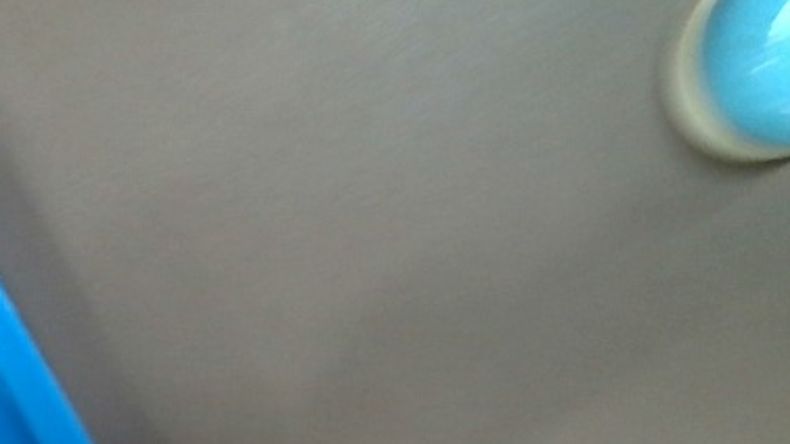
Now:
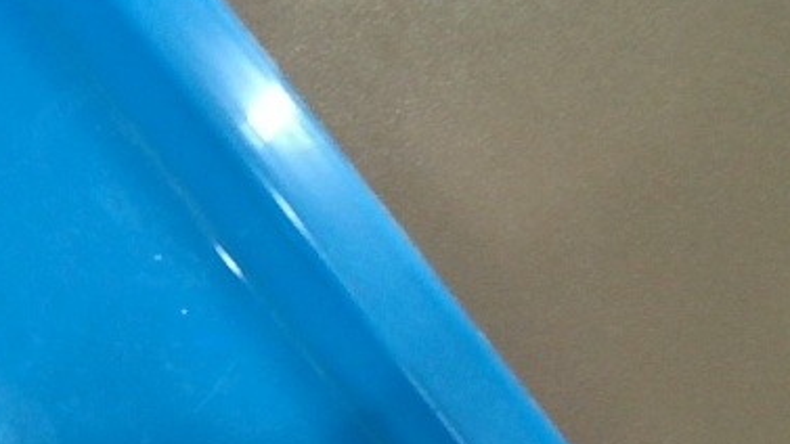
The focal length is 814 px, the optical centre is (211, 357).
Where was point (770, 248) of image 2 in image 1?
[306, 425]
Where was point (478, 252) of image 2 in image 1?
[140, 400]
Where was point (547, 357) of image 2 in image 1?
out of view
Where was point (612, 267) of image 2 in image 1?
[216, 421]
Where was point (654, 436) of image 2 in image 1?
out of view
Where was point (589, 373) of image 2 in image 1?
out of view
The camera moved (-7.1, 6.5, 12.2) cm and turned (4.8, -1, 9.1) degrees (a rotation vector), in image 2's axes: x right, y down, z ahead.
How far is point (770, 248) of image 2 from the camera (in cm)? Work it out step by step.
In image 1: (306, 425)
Lens distortion: small
With the camera's turn undone = (306, 425) rotated by (-4.8, 1, -9.1) degrees = (337, 477)
Parallax in x = 337 - 770 = -433 px
Pixels from centre = 337 - 211 = 126 px
Depth = (focal length * move right - pixels from centre * move ahead) / parallax = (814 * (-7.1) - 126 * 12.2) / (-433) = (-5779.4 - 1537.2) / (-433) = -7316.6 / (-433) = 16.9 cm
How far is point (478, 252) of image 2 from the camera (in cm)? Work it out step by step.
In image 1: (140, 400)
Lens distortion: small
With the camera's turn undone = (140, 400) rotated by (-4.8, 1, -9.1) degrees = (167, 478)
Parallax in x = 167 - 478 = -311 px
Pixels from centre = 167 - 211 = -44 px
Depth = (focal length * move right - pixels from centre * move ahead) / parallax = (814 * (-7.1) - (-44) * 12.2) / (-311) = (-5779.4 - (-536.8)) / (-311) = -5242.6 / (-311) = 16.9 cm
